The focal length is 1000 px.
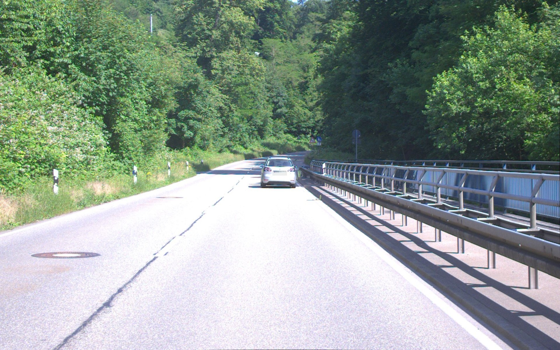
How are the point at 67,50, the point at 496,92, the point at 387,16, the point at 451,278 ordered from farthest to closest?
the point at 387,16, the point at 67,50, the point at 496,92, the point at 451,278

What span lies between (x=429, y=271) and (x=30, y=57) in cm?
3033

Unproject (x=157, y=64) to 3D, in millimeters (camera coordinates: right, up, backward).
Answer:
(-6596, 5818, -54433)

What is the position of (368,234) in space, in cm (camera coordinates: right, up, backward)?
(178, -124, -1971)

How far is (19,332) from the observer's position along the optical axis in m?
8.84

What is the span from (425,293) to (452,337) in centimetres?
273

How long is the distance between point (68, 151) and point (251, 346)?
26.8 metres

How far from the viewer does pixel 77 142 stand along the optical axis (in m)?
35.5

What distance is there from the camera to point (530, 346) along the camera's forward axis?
25.8ft

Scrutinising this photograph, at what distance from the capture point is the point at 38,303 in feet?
34.4

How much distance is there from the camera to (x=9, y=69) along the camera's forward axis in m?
39.0

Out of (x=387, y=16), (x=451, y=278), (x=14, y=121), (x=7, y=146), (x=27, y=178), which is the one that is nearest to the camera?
(x=451, y=278)

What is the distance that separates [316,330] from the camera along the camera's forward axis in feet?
29.4

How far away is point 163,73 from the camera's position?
55.4 m

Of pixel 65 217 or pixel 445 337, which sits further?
pixel 65 217

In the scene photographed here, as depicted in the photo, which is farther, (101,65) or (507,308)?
(101,65)

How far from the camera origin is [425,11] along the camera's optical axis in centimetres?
6201

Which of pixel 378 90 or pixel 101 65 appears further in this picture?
pixel 378 90

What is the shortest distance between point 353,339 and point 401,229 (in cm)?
1165

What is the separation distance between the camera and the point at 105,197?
3198 cm

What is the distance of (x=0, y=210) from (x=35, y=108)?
15854 millimetres

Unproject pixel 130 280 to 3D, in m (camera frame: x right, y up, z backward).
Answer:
(-1.85, -1.36, -12.54)

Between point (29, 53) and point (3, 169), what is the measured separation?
15431mm
